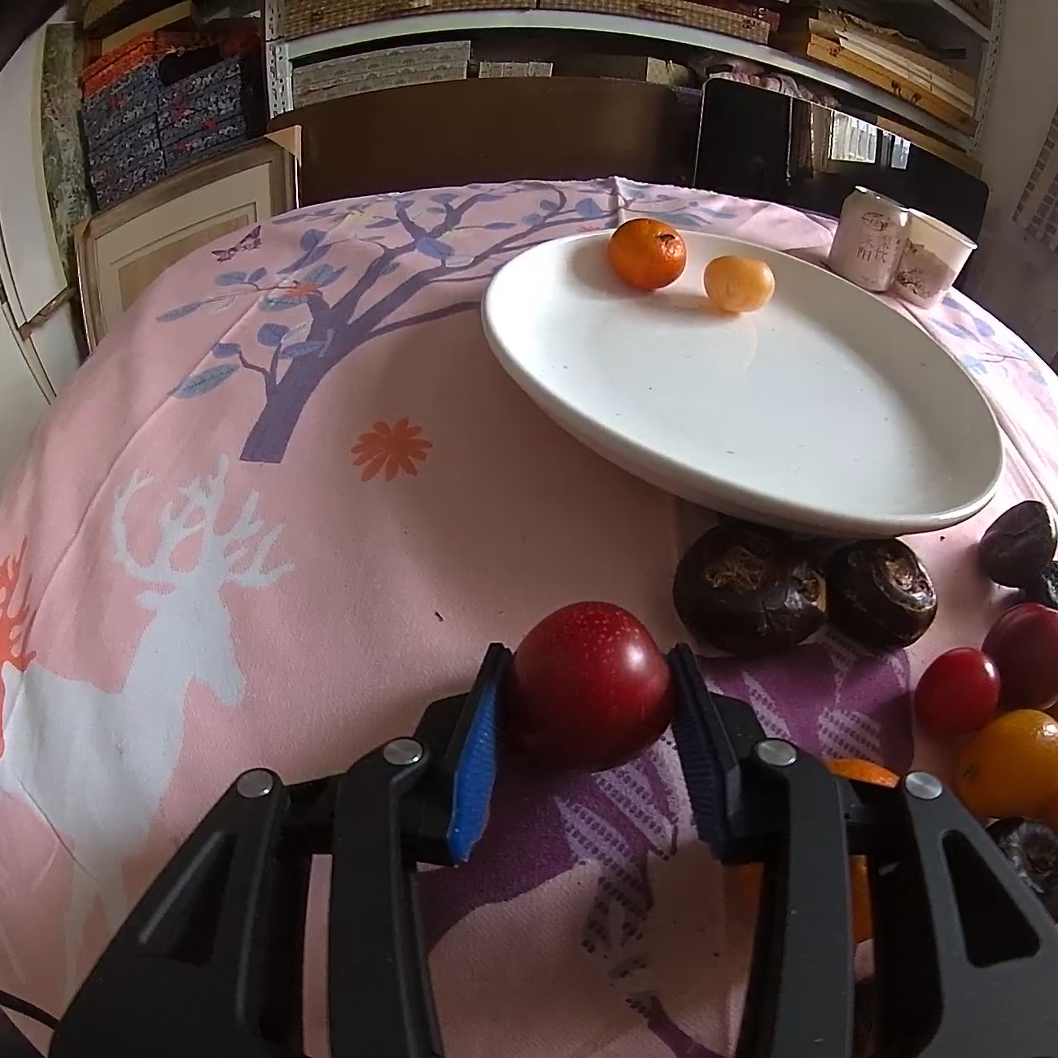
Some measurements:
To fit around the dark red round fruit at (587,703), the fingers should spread 3.7 centimetres.
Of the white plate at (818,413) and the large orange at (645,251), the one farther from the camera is the large orange.
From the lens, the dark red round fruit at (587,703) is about 9.5 centimetres away.
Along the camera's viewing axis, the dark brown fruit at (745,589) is 13.3 centimetres out.
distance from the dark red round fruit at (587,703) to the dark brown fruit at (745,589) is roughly 6.0 centimetres
